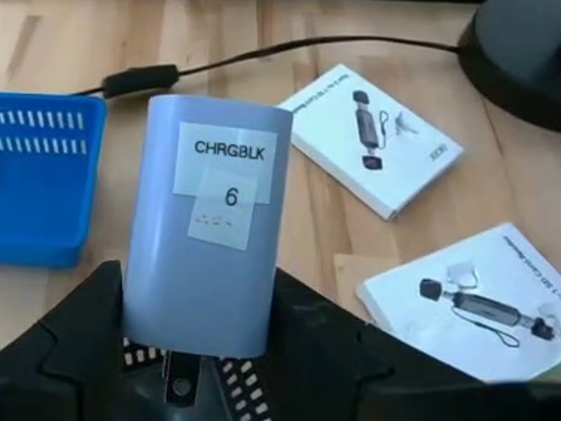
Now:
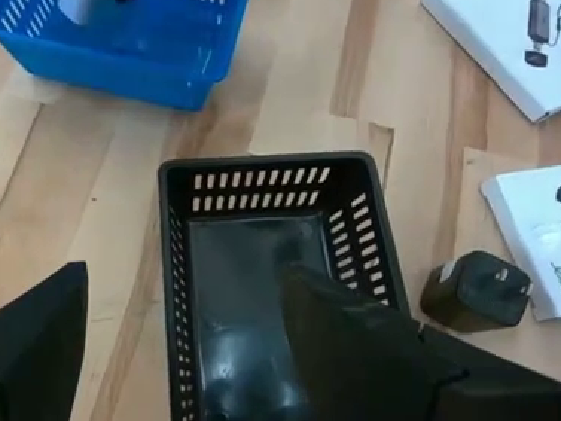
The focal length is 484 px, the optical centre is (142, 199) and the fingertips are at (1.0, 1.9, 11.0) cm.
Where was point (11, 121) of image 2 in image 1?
out of view
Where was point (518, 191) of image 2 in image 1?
[386, 293]
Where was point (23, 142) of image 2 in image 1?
out of view
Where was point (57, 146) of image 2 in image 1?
out of view
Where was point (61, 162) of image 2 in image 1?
out of view
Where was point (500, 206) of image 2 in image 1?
[375, 309]
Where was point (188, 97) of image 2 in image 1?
[63, 257]
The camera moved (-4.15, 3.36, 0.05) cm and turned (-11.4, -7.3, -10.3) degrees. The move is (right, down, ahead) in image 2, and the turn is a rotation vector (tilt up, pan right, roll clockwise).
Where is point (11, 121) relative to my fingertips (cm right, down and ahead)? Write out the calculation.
Same point in image 1: out of view, so can't triangulate
Depth by eye ≈ 32.9 cm
Right of the camera = (x - centre x) × depth / focal length = (11 - 142) × 32.9 / 484 = -8.9 cm
Down from the camera = (y - centre y) × depth / focal length = (121 - 199) × 32.9 / 484 = -5.3 cm
Offset = (right, down, depth) - fingertips = (-8.9, -5.3, 32.9) - (1.0, 1.9, 11.0) = (-9.9, -7.2, 21.9) cm
Is that point where the fingertips would close? no
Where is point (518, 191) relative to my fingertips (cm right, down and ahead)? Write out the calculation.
Same point in image 1: (386, 293)
Lens distortion: small
Corrected for the turn = (386, 293) rotated by (11.4, 7.3, 10.3) degrees = (447, 249)
Parallax in x = 447 - 518 = -71 px
Pixels from centre = 447 - 142 = 305 px
Depth = (focal length × move right - pixels from centre × move ahead) / parallax = (484 × (-4.15) - 305 × 0.05) / (-71) = (-2008.6 - 15.25) / (-71) = -2023.85 / (-71) = 28.5 cm
Right of the camera ≈ 22.5 cm
Down from the camera ≈ -0.5 cm
Offset = (right, down, depth) - fingertips = (22.5, -0.5, 28.5) - (1.0, 1.9, 11.0) = (21.5, -2.4, 17.5) cm
Is that point where the fingertips would close? no
